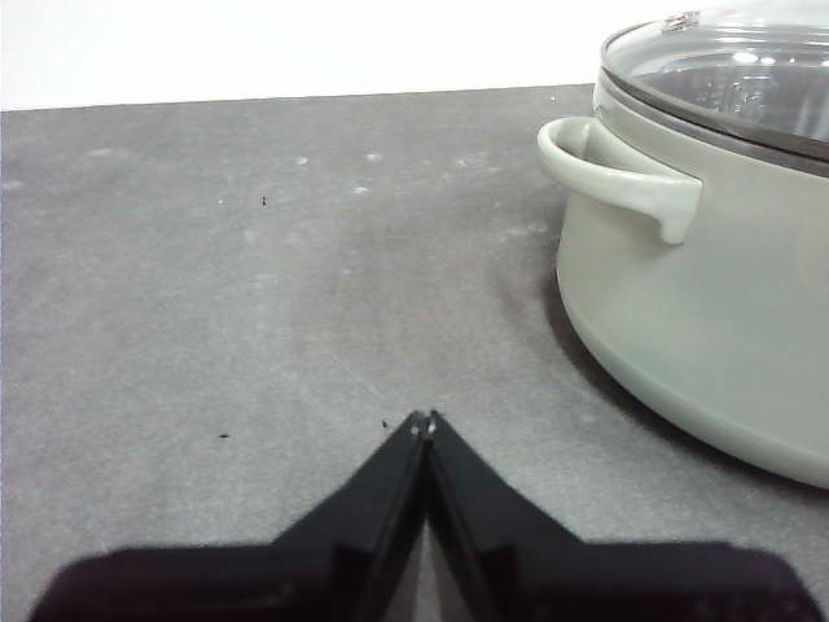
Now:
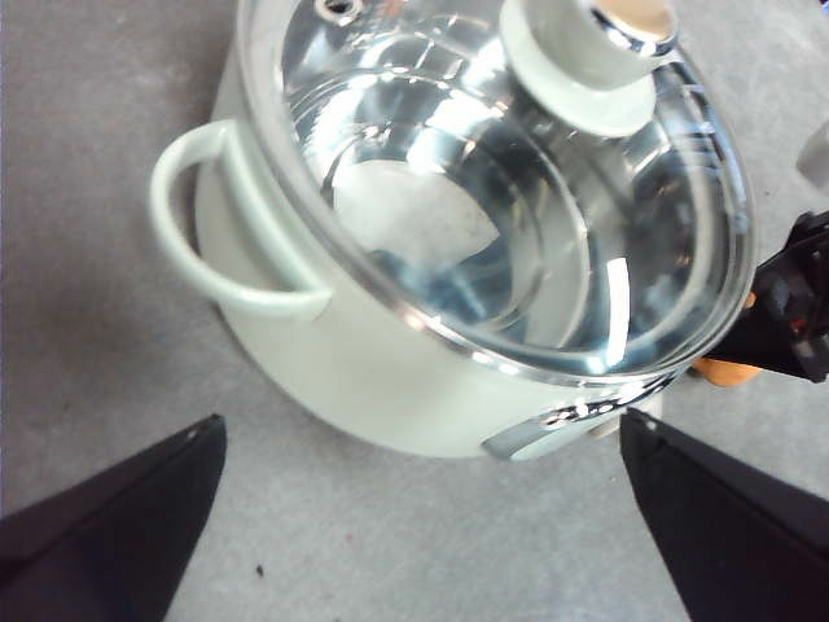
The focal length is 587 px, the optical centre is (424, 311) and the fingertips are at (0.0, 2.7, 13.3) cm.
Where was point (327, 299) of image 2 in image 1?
[697, 196]
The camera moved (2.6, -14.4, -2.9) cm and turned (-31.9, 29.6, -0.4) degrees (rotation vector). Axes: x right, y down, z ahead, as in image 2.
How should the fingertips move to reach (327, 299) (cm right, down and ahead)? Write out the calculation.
In image 1: (697, 196)
Lens distortion: small
Without the rotation = (697, 196) rotated by (31.9, -29.6, 0.4) degrees = (401, -199)
Disparity in y = -199 - 299 = -498 px
Pixels from centre = -199 - 311 = -510 px
Depth = (focal length × move down - pixels from centre × move ahead) / disparity = (587 × (-14.4) - (-510) × (-2.9)) / (-498) = (-8452.8 - 1479) / (-498) = -9931.8 / (-498) = 19.9 cm
Right of the camera = (x - centre x) × depth / focal length = (327 - 424) × 19.9 / 587 = -3.3 cm
Down from the camera = (y - centre y) × depth / focal length = (299 - 311) × 19.9 / 587 = -0.4 cm
Offset = (right, down, depth) - fingertips = (-3.3, -0.4, 19.9) - (0.0, 2.7, 13.3) = (-3.3, -3.1, 6.6) cm
Is that point where the fingertips would close? no
